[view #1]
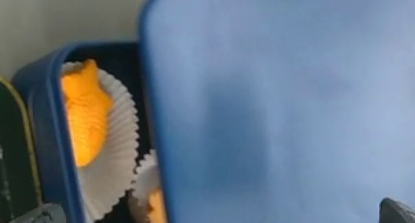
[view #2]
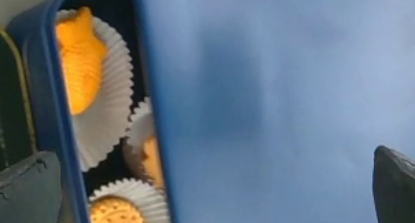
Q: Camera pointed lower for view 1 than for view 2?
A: No
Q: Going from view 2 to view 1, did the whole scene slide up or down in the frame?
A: Down
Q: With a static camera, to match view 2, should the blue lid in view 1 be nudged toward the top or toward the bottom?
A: Toward the top
